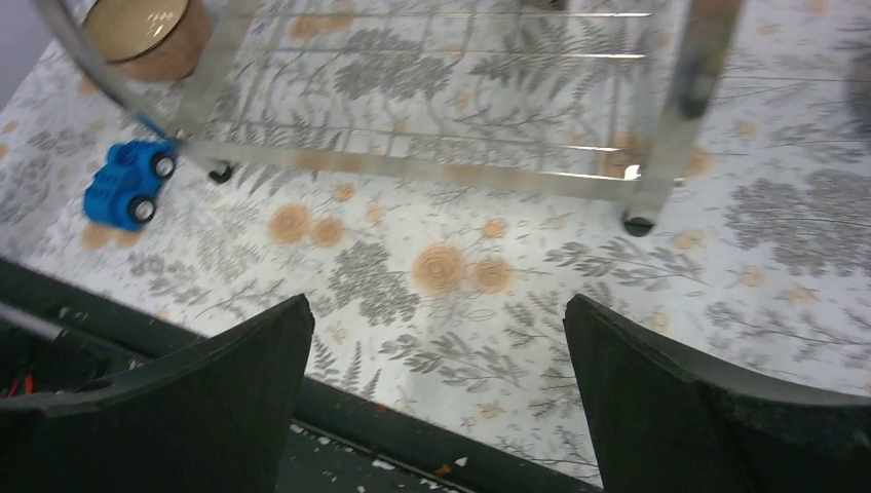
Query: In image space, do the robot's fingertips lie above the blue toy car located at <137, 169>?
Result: Nope.
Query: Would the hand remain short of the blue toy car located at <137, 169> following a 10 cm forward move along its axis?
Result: Yep.
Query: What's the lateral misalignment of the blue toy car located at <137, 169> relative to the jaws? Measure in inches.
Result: Left 11.4 in.
